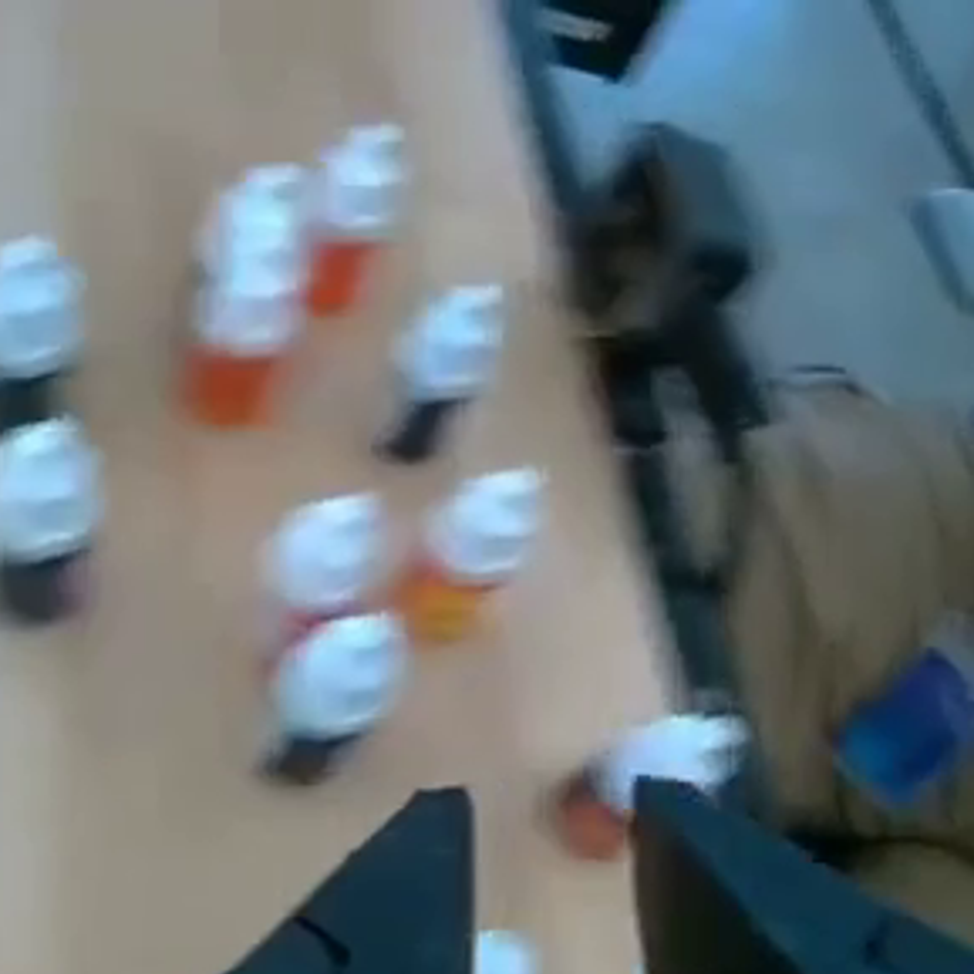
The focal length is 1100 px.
**Question:** After swapping the bottle located at (476, 544) with the white cap located at (25, 284), is the bottle located at (476, 544) on the right or left side of the white cap located at (25, 284), as seen by the camera?
**Answer:** left

**Question:** Going to the white cap located at (25, 284) after the bottle located at (476, 544), would the gripper head right or left?
**Answer:** left

